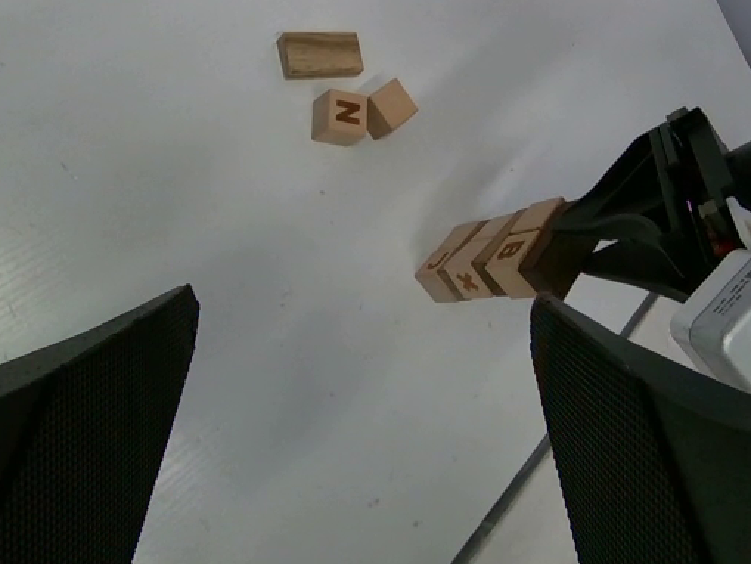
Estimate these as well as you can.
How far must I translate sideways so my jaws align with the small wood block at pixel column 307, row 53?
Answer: Left: 0.051 m.
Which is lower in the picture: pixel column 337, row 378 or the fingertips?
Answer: Pixel column 337, row 378.
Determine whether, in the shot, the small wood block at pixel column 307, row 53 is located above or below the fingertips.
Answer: Above.
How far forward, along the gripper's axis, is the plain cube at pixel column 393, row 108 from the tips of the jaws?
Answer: About 0.256 m.
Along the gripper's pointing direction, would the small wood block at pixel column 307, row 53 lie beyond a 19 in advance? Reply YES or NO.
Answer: NO.
